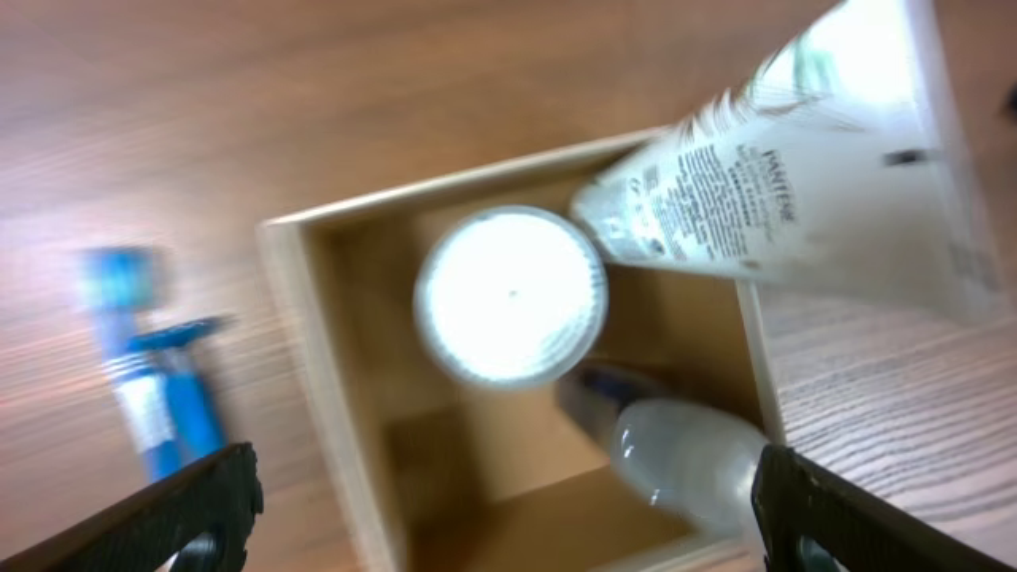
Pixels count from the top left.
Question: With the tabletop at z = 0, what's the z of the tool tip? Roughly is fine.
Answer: The drop is 210 millimeters.

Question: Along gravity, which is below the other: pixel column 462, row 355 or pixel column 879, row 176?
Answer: It's pixel column 462, row 355.

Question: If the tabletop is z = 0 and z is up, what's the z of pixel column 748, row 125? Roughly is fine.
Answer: Its height is 173 millimeters.

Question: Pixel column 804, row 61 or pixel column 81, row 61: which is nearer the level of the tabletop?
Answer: Pixel column 81, row 61 is lower.

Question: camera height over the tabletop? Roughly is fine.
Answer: The camera is at 302 millimeters.

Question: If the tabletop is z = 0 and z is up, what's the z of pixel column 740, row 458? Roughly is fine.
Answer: It's 127 millimeters up.

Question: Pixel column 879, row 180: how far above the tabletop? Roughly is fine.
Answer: It's 203 millimeters up.

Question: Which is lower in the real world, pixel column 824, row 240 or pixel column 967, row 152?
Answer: Pixel column 967, row 152 is lower.

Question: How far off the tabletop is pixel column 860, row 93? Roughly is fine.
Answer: Its height is 203 millimeters.

